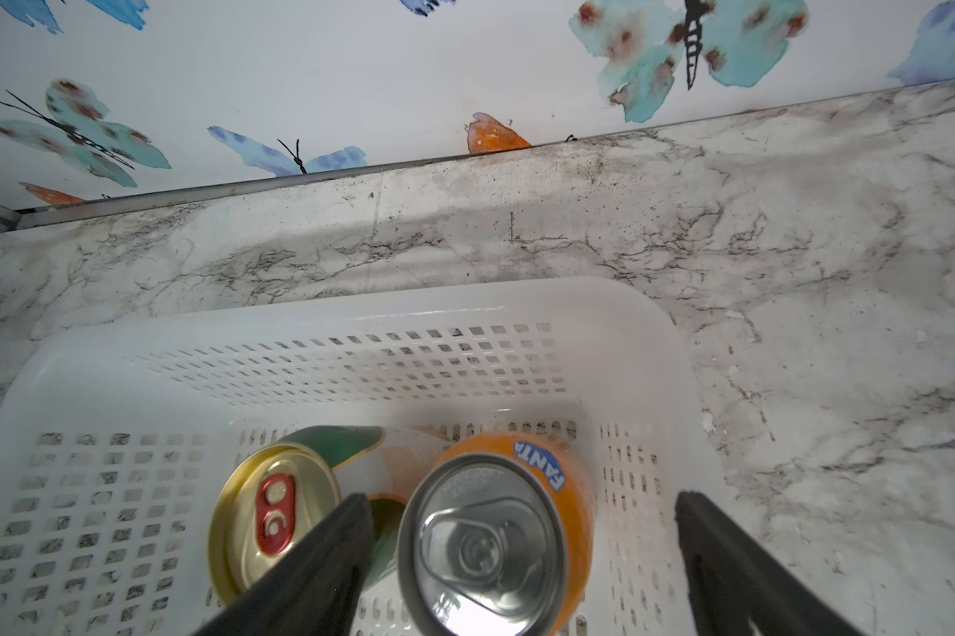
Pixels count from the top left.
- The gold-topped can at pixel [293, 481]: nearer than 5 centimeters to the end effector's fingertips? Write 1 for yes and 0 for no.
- 0
